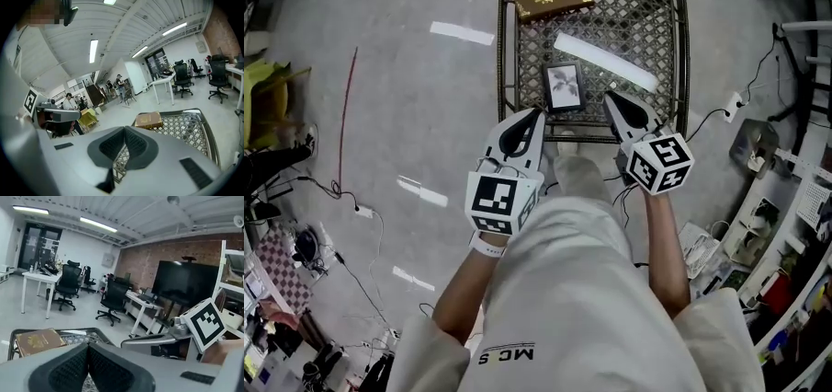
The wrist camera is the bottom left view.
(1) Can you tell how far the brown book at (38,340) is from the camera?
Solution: 36.2 centimeters
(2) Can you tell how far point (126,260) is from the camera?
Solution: 465.1 centimeters
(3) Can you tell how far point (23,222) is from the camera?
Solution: 264.1 centimeters
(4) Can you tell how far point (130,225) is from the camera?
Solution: 331.7 centimeters
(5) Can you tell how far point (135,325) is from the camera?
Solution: 235.8 centimeters
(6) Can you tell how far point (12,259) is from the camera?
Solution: 266.6 centimeters
